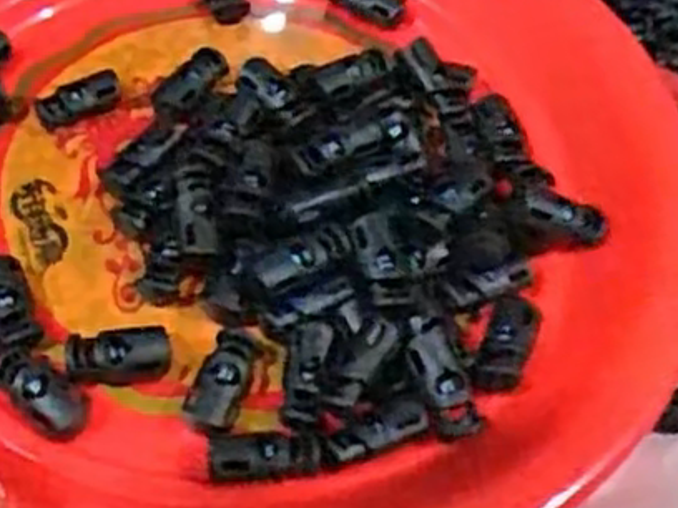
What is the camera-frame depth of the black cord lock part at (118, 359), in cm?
28.9
